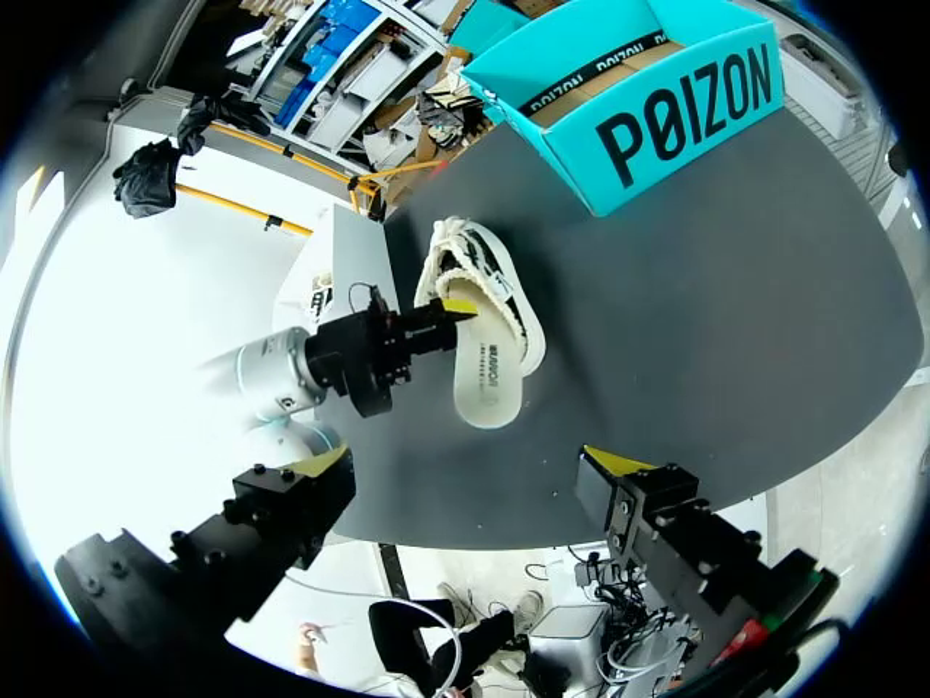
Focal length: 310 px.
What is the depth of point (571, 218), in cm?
35.6
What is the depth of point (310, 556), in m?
0.068
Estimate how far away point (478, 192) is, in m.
0.478
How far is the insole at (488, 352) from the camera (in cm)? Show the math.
Physical span ≈ 6.3 cm
Edges: (456, 354), (517, 352)
Apparent span = √((517 − 456)² + (354 − 352)²) = 61 px
Distance = focal length × physical span / apparent span = 310 × 6.3 / 61 = 32.0 cm
